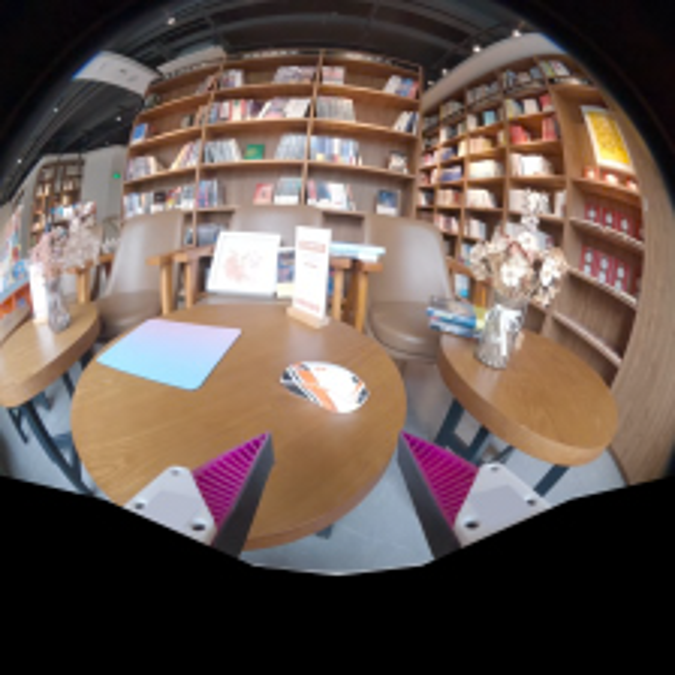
Question: Calculate the distance from the spot at pixel (x=498, y=197) to the round wooden worktop at pixel (x=182, y=438).
Answer: 121.1 inches

Question: Which is farther away in this picture, the round wooden worktop at pixel (x=182, y=438) or the spot at pixel (x=335, y=420)?
Answer: My answer is the spot at pixel (x=335, y=420).

Question: Nearer to camera: the mouse at pixel (x=326, y=384), or the spot at pixel (x=209, y=134)?
Answer: Going with the mouse at pixel (x=326, y=384).

Question: Depth to the spot at pixel (x=185, y=363), please.
Answer: 15.1 inches, roughly.

Question: Say which is more distant from the camera: the spot at pixel (x=498, y=197) or the pale mat at pixel (x=170, y=354).
Answer: My answer is the spot at pixel (x=498, y=197).

Question: Estimate the distance from the camera to the spot at pixel (x=426, y=263).
Answer: That's 47.0 inches.

